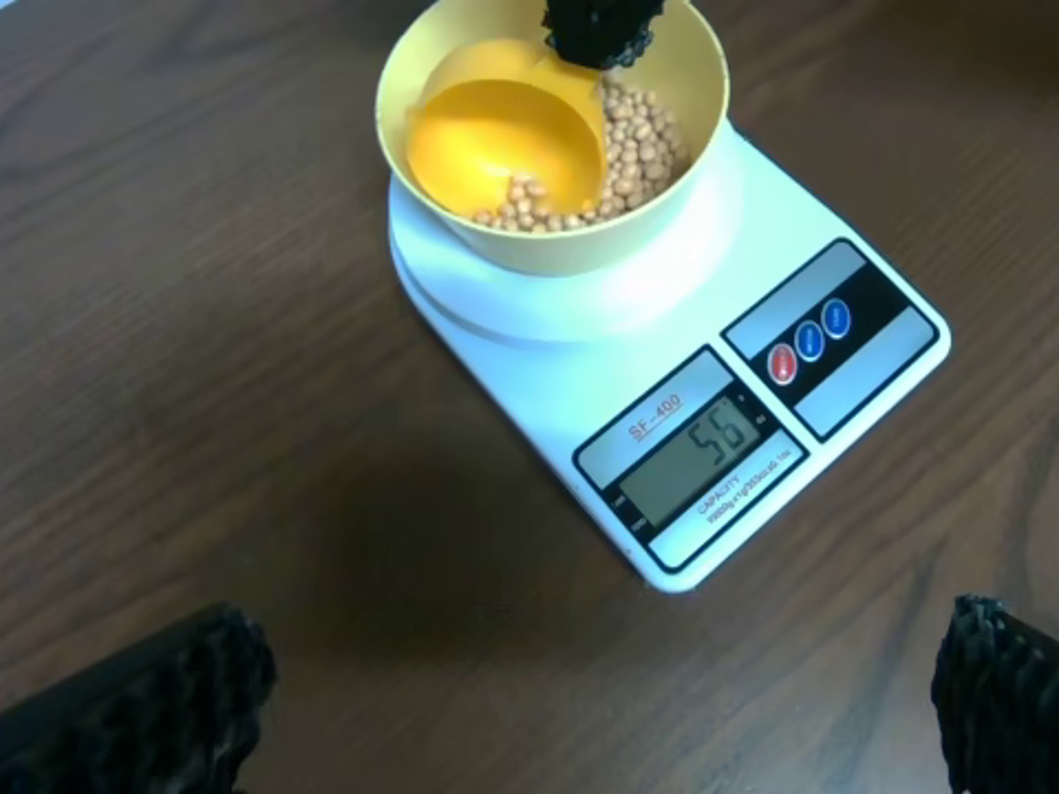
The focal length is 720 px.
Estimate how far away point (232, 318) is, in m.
0.307
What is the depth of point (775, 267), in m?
0.280
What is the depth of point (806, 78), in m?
0.345
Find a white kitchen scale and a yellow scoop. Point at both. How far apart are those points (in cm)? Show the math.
White kitchen scale: at (693, 371), depth ≈ 26.5 cm
Yellow scoop: at (506, 113), depth ≈ 22.5 cm
Offset in the image plane ≈ 10.2 cm
Depth offset = 26.5 - 22.5 = 4.0 cm
Straight-line distance = √(offset in the image plane² + depth offset²) = √(10.2² + 4.0²) = 11.0 cm
